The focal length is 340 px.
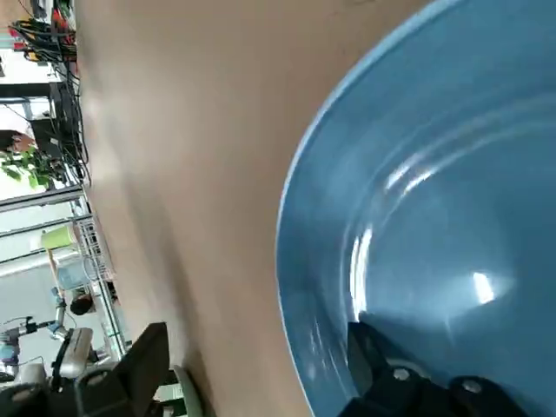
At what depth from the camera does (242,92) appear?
183 millimetres

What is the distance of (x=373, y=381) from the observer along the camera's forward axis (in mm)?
105

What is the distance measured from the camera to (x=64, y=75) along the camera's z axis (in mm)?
778

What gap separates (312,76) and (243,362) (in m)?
0.25

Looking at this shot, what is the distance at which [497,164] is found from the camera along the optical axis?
88mm

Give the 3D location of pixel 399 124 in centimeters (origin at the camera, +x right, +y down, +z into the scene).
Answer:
(3.6, -2.6, 10.2)

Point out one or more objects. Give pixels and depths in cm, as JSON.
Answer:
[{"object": "blue plate", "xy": [434, 218], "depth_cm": 10.5}]

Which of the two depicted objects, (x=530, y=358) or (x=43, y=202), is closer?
(x=530, y=358)

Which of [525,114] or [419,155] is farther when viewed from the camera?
[419,155]

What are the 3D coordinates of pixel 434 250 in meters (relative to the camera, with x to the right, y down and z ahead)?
(0.050, 0.013, 0.108)

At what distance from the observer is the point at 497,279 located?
0.10 meters

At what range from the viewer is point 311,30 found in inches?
5.13

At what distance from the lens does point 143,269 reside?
61.8 centimetres

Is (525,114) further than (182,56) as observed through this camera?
No

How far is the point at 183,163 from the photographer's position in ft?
0.96

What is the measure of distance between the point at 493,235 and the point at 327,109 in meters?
0.06

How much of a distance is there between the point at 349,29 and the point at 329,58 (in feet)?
0.04

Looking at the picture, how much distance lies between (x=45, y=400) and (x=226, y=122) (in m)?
0.16
